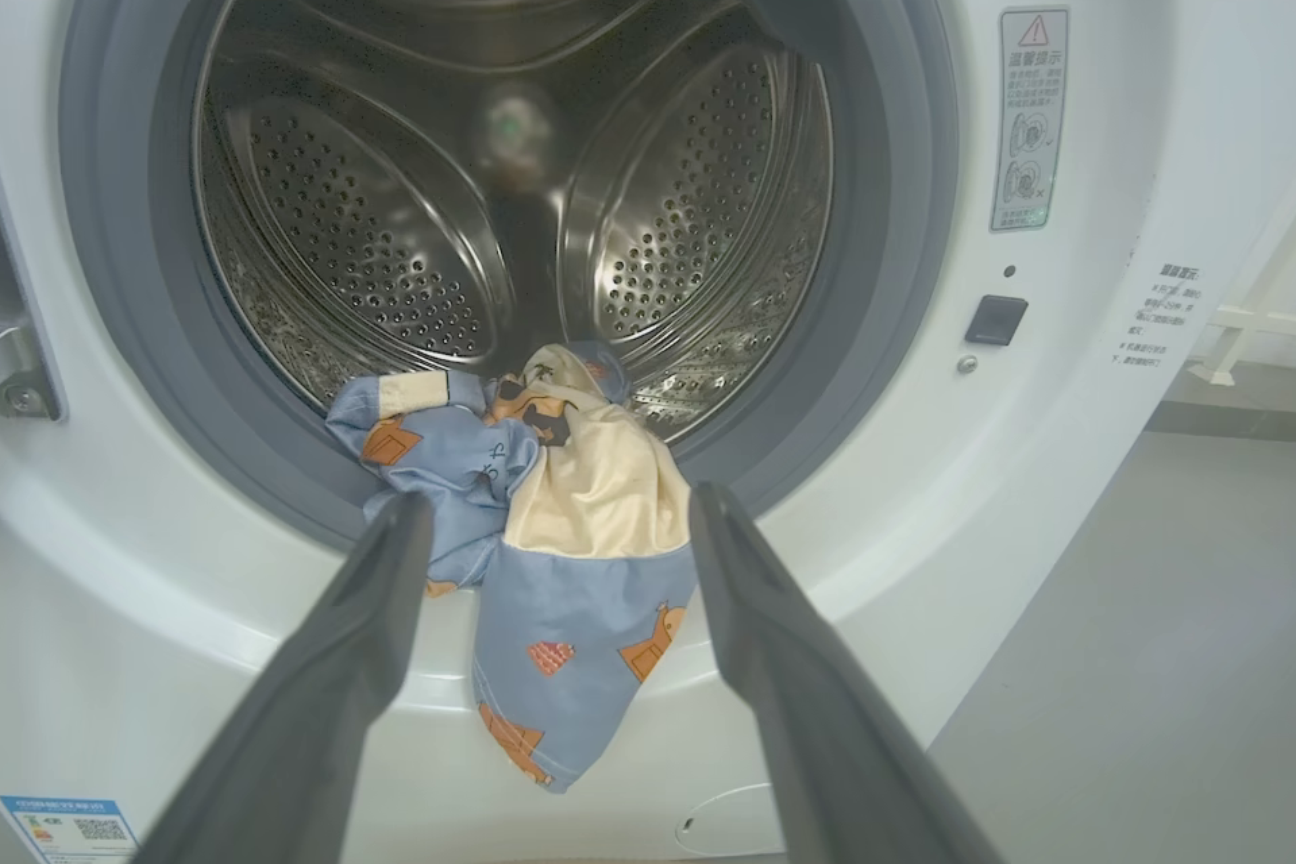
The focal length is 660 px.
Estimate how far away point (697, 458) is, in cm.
36.5
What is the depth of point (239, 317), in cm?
32.8
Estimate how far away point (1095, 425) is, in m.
0.302
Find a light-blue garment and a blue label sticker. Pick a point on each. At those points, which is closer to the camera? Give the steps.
Light-blue garment: at (575, 614), depth ≈ 30.8 cm
Blue label sticker: at (77, 830), depth ≈ 38.9 cm
Compare the depths: 30.8 < 38.9
Closer: light-blue garment
